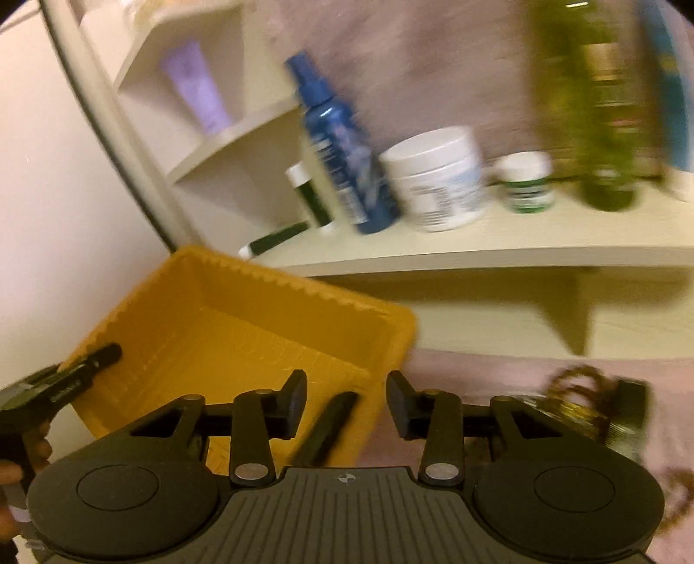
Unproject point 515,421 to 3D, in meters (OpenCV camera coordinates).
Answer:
(0.055, 0.041, 0.074)

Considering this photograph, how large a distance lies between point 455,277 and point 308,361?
163 millimetres

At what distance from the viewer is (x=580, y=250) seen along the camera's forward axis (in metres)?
0.11

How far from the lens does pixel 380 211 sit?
198mm

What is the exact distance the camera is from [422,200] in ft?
0.54

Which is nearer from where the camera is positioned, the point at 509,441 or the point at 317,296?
the point at 509,441

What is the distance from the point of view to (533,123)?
0.447 feet

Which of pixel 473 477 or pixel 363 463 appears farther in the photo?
pixel 363 463

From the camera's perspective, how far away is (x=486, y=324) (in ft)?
0.71

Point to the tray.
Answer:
(242, 329)

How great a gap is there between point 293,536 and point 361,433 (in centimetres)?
11.6

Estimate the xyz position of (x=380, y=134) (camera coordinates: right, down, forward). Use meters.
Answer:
(0.028, -0.116, 0.186)

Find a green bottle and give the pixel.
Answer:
[603,109]

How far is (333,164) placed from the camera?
0.18m

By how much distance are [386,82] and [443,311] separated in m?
0.20

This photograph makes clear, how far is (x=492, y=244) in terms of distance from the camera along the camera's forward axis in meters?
0.14

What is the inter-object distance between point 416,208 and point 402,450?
15.9cm

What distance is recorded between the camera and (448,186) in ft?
0.51
